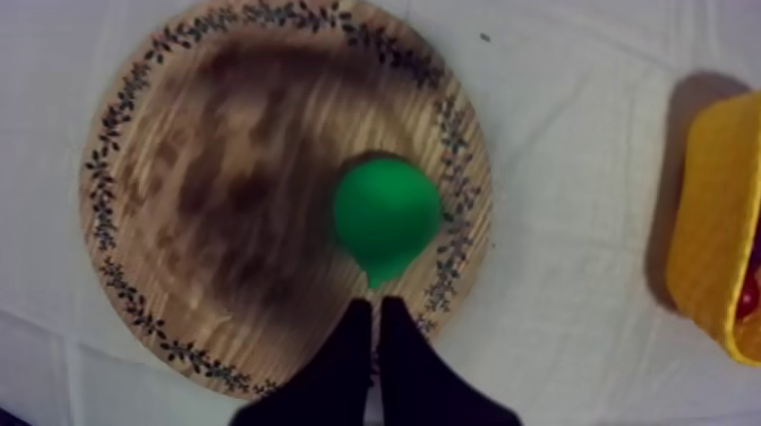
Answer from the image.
Grasp planning: width of the pear? Answer: 64 millimeters
How do the pear and the round wooden board compare, which is closer to the camera? Answer: the pear
i need the depth for the lattice-walled yellow basket Answer: 256 millimeters
